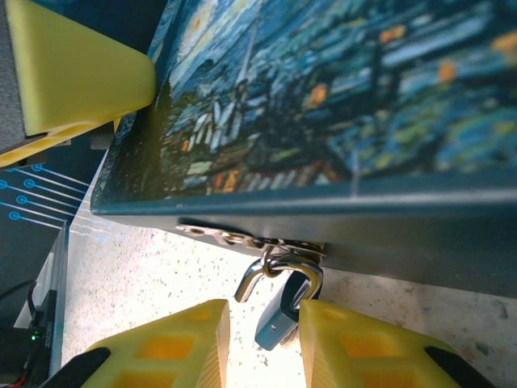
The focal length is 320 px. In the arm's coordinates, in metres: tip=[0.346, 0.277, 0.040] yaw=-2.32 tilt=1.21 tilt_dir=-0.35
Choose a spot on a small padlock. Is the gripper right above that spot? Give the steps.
Small padlock: at (279, 319)
Spot straight below the gripper: (296, 321)
Error right in the picture ≈ -0.007 m
Error up in the picture ≈ 0.002 m
Picture right, in the arm's axes = (cos(yaw), sin(yaw)) = (cos(-2.32), sin(-2.32)) = (-0.681, -0.732)
Picture up, in the arm's axes = (-sin(yaw), cos(yaw)) = (0.732, -0.681)
Move = error right × picture right + error up × picture up = -0.007 × (-0.681, -0.732) + 0.002 × (0.732, -0.681) = (0.006, 0.004) m
New position = tip + move = (0.346, 0.277) + (0.006, 0.004) = (0.352, 0.281) m
Length of the move = √(0.006² + 0.004²) = 0.007 m
Lined up (within 0.02 m)? 0.007 < 0.02, so yes
